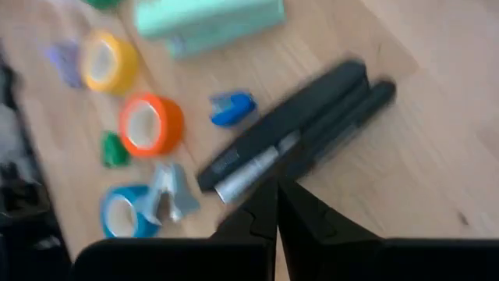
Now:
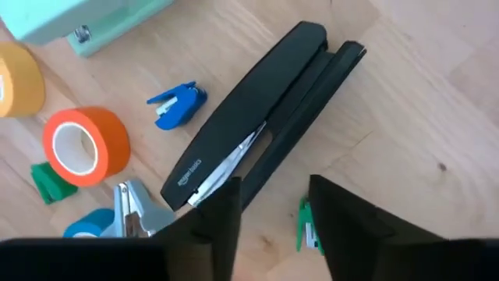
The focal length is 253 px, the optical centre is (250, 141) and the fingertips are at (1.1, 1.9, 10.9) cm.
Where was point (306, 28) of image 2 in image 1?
[349, 67]
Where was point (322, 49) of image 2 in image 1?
[360, 84]
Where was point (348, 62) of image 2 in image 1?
[377, 97]
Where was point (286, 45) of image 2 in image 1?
[331, 77]
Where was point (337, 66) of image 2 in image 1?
[368, 99]
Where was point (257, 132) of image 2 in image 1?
[291, 142]
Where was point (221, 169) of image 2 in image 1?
[253, 168]
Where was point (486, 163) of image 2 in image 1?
out of view
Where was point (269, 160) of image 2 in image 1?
[295, 169]
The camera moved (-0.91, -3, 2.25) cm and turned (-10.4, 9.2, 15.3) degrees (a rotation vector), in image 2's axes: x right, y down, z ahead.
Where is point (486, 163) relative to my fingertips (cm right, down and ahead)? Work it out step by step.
Same point in image 1: out of view, so can't triangulate
Depth ≈ 14.4 cm
Right of the camera ≈ 13.6 cm
Down from the camera ≈ 1.3 cm
From the fingertips = (right, down, depth) - fingertips = (13.6, 1.3, 14.4) - (1.1, 1.9, 10.9) = (12.5, -0.6, 3.5) cm
Between the fingers? no
